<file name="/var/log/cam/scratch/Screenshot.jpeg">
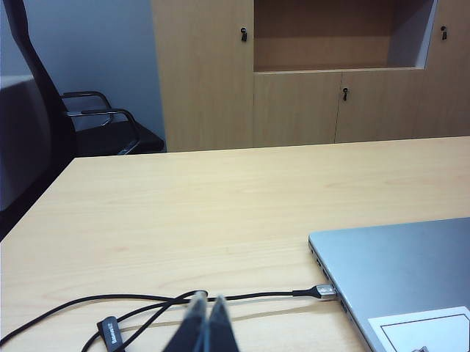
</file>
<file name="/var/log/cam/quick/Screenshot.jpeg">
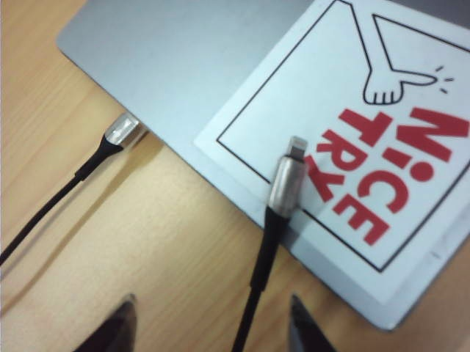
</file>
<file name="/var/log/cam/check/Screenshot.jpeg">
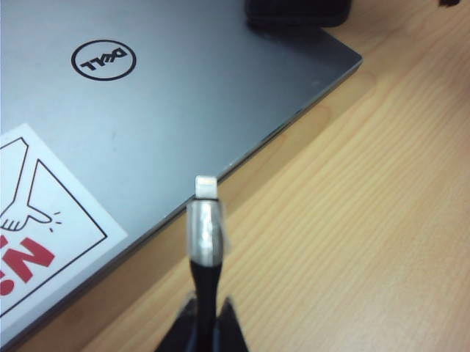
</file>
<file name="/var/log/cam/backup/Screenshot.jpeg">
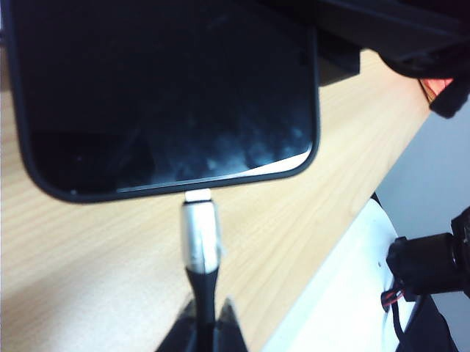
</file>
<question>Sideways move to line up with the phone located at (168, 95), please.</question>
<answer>left 0.8 cm</answer>
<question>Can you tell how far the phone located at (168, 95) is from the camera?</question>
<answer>8.0 cm</answer>
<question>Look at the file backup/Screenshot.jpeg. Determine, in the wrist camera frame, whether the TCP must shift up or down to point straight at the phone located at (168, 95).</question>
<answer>up</answer>
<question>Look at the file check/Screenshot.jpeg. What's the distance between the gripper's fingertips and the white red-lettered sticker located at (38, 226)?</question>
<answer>10.8 cm</answer>
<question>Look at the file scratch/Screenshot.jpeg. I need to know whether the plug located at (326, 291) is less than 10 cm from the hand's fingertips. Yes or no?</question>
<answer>no</answer>
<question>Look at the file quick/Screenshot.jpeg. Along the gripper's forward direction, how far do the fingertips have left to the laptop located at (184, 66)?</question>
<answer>9.7 cm</answer>
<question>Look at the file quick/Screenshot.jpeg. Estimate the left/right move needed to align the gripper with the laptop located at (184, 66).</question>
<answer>left 1.8 cm</answer>
